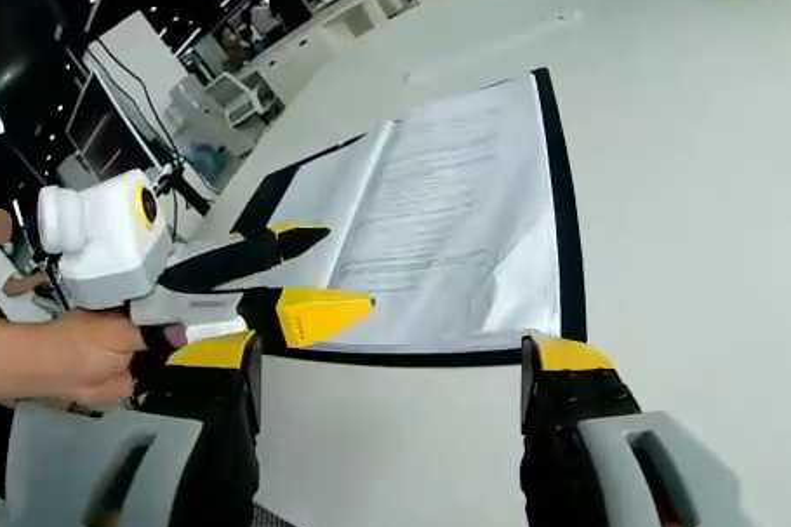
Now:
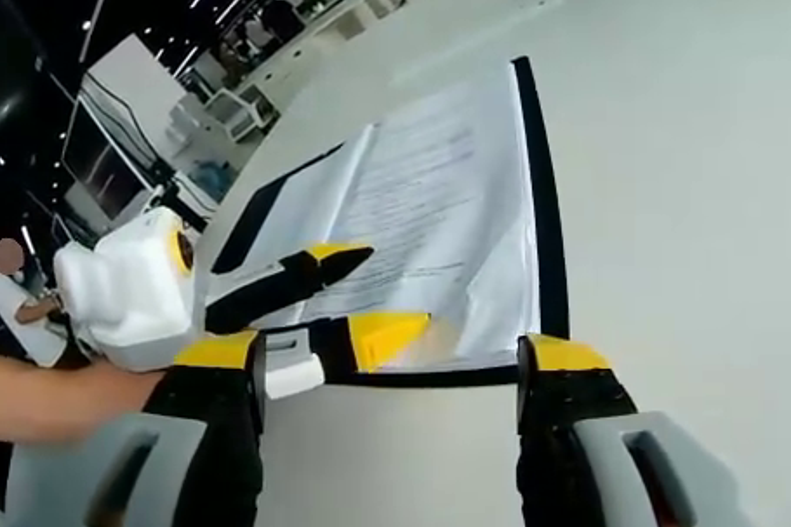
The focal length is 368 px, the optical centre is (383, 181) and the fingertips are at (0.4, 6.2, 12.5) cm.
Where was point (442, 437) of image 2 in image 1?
[464, 412]
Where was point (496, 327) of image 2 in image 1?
[524, 309]
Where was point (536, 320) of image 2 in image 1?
[557, 311]
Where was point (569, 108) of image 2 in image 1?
[589, 118]
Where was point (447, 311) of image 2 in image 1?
[471, 295]
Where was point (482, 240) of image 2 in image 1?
[504, 233]
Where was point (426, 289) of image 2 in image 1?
[448, 275]
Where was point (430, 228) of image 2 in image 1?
[451, 221]
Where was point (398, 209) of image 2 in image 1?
[420, 200]
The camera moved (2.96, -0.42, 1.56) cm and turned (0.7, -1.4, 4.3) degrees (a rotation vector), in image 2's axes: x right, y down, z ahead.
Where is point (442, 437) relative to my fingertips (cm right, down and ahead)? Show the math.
In image 1: (464, 412)
Lens distortion: too large to triangulate
Depth by eye ≈ 14.8 cm
Right of the camera ≈ 2.9 cm
Down from the camera ≈ 12.6 cm
Offset = (right, down, depth) - fingertips = (2.9, 12.6, 14.8) - (0.4, 6.2, 12.5) = (2.5, 6.4, 2.3) cm
Would the fingertips close on that exact spot? no
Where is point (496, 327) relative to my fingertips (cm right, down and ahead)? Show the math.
In image 1: (524, 309)
Lens distortion: too large to triangulate
Depth by eye ≈ 16.4 cm
Right of the camera ≈ 5.5 cm
Down from the camera ≈ 7.2 cm
Offset = (right, down, depth) - fingertips = (5.5, 7.2, 16.4) - (0.4, 6.2, 12.5) = (5.1, 1.0, 3.9) cm
Would the fingertips close on that exact spot? no
